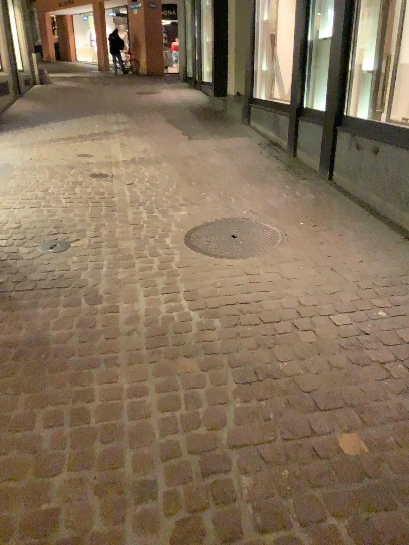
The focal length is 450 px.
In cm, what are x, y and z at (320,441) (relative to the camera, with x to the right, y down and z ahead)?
(41, 60, 161)

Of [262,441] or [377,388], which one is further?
[377,388]

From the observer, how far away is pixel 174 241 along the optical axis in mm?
3233

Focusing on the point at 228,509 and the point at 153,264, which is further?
the point at 153,264

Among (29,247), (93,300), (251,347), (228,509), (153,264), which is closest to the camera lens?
(228,509)

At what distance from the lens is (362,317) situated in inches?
90.6

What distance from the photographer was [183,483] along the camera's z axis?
1488 millimetres

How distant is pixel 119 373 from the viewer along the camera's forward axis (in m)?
1.98

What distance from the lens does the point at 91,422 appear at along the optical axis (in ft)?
5.63

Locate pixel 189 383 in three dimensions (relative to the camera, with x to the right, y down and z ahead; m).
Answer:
(-0.06, 0.47, 1.90)

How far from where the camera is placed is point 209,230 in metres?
3.39

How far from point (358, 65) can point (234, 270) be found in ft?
8.06

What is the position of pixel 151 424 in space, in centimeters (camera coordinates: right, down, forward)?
(-20, 57, 171)

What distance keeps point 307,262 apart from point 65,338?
154 cm

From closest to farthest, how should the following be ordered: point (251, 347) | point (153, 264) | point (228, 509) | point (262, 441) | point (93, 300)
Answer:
1. point (228, 509)
2. point (262, 441)
3. point (251, 347)
4. point (93, 300)
5. point (153, 264)

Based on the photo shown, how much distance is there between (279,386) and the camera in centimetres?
187

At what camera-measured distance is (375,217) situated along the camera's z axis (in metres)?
3.54

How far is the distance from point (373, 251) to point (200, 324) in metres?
1.40

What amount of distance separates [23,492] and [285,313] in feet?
4.71

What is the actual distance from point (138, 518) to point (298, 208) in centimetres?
285

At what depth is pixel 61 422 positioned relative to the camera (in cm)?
171

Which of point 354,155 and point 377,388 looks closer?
point 377,388

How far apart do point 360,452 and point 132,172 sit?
3.81 m
